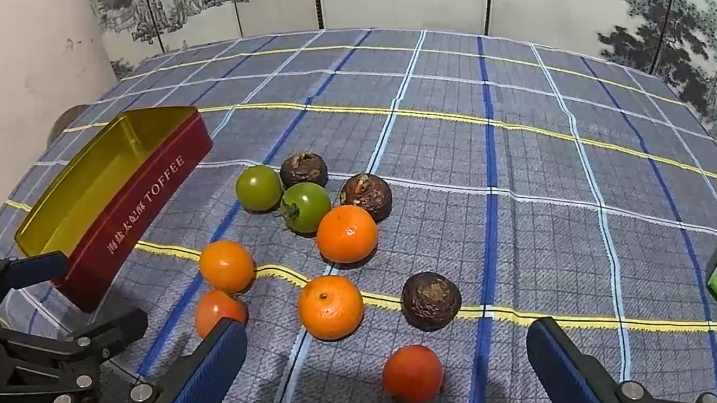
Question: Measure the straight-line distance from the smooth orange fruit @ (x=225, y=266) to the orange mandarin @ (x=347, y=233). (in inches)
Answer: 3.3 inches

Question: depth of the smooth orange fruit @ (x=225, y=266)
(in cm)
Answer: 19.7 centimetres

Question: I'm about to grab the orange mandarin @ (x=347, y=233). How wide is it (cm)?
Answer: 4.0 centimetres

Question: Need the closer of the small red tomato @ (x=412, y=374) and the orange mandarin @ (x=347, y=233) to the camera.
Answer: the small red tomato

